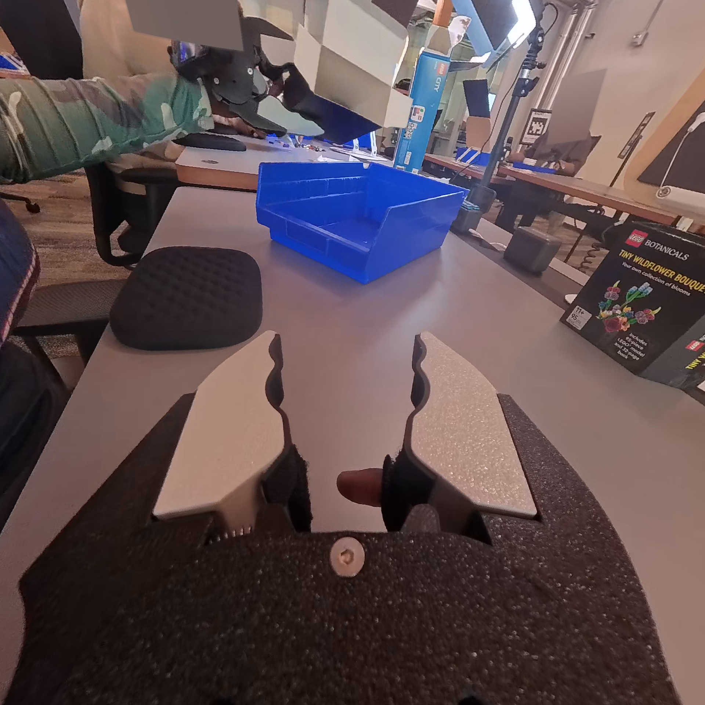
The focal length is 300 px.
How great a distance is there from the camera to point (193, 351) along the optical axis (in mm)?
253

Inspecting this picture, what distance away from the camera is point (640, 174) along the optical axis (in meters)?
0.401

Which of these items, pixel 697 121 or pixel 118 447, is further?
pixel 697 121

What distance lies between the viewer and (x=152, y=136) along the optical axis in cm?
39.8

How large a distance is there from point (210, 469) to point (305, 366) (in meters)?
0.194

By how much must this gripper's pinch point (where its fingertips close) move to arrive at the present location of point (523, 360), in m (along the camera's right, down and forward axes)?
(0.188, 0.017, 0.178)

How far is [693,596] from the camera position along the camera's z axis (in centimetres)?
16.7

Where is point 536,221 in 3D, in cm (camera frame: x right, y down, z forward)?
(210.1, -148.9, 337.5)

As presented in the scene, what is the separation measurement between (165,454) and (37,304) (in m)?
0.413

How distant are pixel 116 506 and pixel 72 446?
168 millimetres

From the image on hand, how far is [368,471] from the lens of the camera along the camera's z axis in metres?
0.132

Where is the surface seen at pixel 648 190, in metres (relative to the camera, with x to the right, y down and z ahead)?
(0.394, -0.216, 0.394)

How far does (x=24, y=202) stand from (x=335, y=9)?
3055 mm

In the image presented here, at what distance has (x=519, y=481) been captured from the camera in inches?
2.63

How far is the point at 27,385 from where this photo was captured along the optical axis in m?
0.208

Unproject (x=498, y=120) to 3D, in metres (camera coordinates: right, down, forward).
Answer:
(2.263, -3.586, 4.574)

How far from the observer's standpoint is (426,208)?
0.409 meters

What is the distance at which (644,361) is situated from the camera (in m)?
0.325

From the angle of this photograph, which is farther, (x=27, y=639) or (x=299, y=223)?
(x=299, y=223)

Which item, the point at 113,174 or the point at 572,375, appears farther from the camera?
the point at 113,174

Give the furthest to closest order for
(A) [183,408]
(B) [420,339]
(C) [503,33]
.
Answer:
(C) [503,33] > (B) [420,339] > (A) [183,408]

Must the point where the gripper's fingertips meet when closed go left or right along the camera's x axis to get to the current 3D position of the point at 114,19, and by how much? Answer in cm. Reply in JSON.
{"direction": "left", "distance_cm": 53.4}

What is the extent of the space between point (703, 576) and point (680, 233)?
1.060 ft

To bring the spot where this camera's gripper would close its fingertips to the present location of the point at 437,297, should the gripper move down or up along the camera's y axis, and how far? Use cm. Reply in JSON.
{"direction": "up", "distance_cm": 6.8}

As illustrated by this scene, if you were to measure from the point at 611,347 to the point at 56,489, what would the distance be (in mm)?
514

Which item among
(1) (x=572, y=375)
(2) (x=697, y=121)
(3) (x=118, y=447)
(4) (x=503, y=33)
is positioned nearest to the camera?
(3) (x=118, y=447)

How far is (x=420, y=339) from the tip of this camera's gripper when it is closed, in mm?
39
